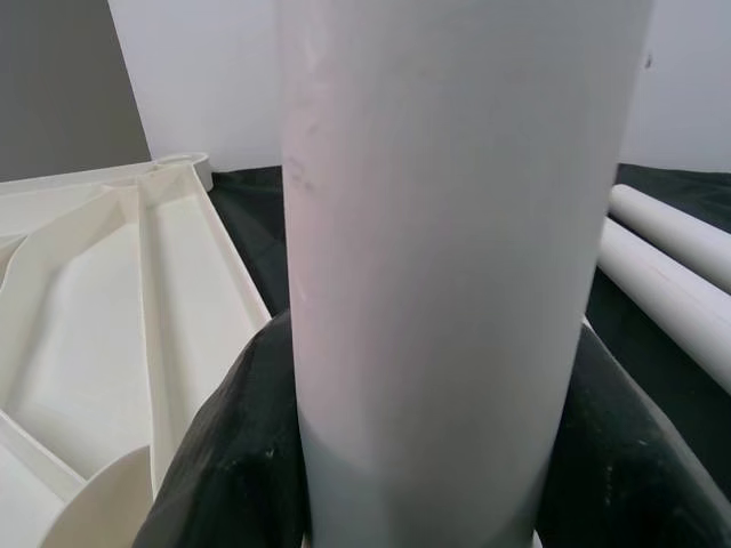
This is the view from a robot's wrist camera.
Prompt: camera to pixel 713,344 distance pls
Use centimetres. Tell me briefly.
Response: The camera is 23.4 centimeters from pixel 713,344.

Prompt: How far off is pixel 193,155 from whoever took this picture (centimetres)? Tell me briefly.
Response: Somewhere near 48.9 centimeters.

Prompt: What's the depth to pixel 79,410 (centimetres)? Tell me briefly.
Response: 22.6 centimeters, roughly.

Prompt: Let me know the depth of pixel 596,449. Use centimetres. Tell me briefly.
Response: 5.6 centimeters.

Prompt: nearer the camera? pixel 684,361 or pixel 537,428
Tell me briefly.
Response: Pixel 537,428 is closest.

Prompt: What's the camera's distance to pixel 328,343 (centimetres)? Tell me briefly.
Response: That's 5.5 centimeters.

